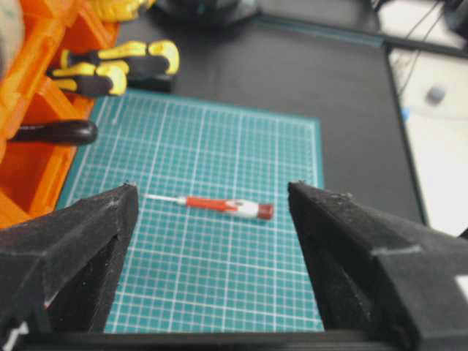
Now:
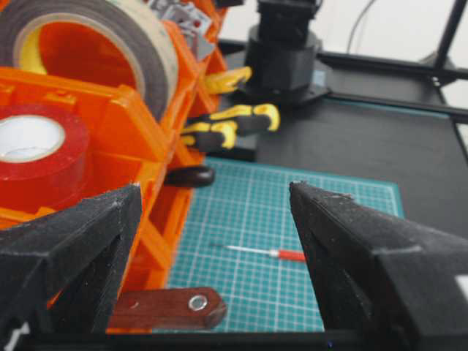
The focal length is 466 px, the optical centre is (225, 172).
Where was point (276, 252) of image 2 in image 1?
[184, 199]
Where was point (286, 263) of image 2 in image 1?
[194, 211]
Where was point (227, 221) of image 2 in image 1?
[134, 164]
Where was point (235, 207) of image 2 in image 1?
[145, 147]
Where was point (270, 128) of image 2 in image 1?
[168, 70]
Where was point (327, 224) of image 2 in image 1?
on the gripper
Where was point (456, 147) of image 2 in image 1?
[385, 79]
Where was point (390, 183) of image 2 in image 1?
[312, 119]
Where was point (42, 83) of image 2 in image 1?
out of view
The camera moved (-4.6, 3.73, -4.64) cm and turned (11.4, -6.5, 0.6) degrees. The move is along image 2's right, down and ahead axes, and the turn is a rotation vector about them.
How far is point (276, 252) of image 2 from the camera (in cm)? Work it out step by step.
In image 1: (184, 199)
Lens distortion: small
Without the rotation = (184, 199) rotated by (-11.4, 6.5, -0.6) degrees = (237, 294)
Parallax in y = 294 - 252 = 42 px
Pixels from centre = 294 - 172 = 122 px
Depth = (focal length * move down - pixels from centre * move ahead) / parallax = (466 * 3.73 - 122 * (-4.64)) / 42 = (1738.18 - (-566.08)) / 42 = 2304.26 / 42 = 54.9 cm
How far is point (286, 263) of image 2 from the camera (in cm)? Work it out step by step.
In image 1: (194, 211)
Lens distortion: small
Without the rotation = (194, 211) rotated by (-11.4, 6.5, -0.6) degrees = (248, 307)
Parallax in y = 307 - 263 = 44 px
Pixels from centre = 307 - 172 = 135 px
Depth = (focal length * move down - pixels from centre * move ahead) / parallax = (466 * 3.73 - 135 * (-4.64)) / 44 = (1738.18 - (-626.4)) / 44 = 2364.58 / 44 = 53.7 cm
